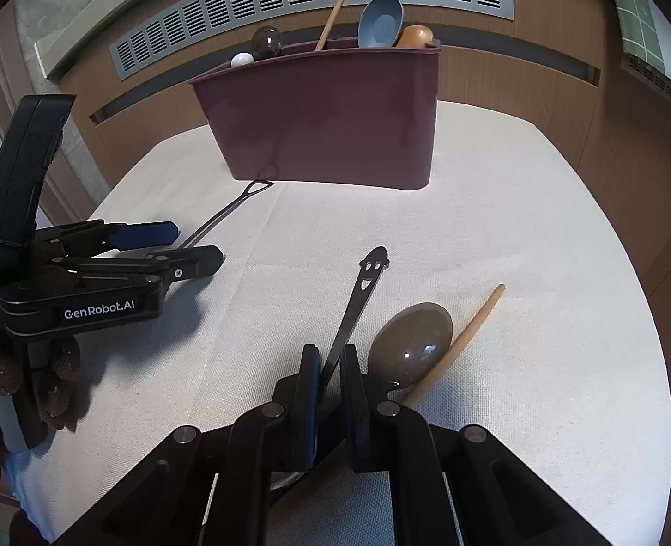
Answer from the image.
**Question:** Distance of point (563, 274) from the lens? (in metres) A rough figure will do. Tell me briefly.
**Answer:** In this image, the depth of point (563, 274) is roughly 0.14 metres.

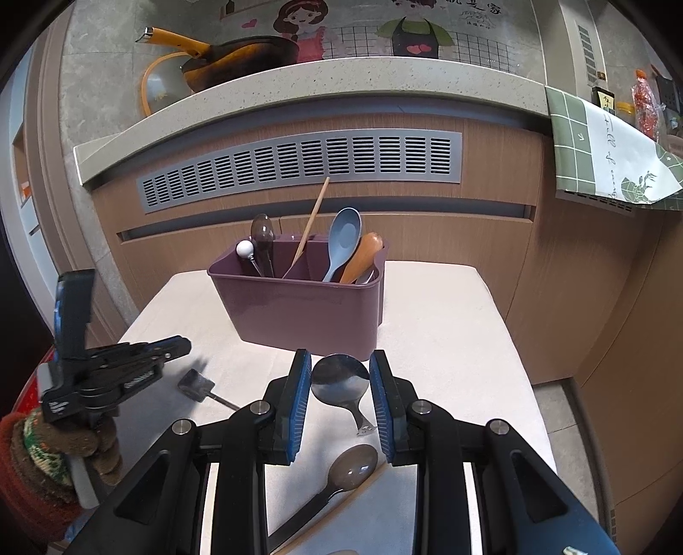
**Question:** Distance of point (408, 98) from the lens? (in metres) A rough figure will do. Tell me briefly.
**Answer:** In this image, the depth of point (408, 98) is roughly 0.29 metres.

